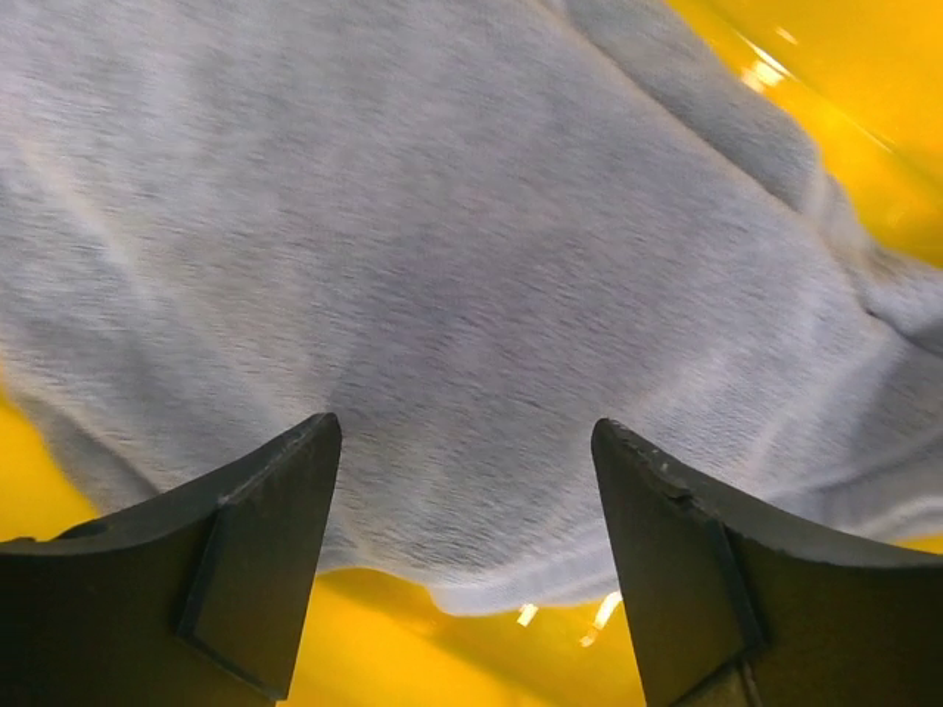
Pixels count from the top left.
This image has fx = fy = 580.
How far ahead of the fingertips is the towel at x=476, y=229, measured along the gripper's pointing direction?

Roughly 0.042 m.

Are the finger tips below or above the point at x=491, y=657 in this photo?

Above.

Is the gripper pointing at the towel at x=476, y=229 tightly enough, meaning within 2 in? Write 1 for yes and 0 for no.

1

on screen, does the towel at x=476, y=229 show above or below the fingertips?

Above.

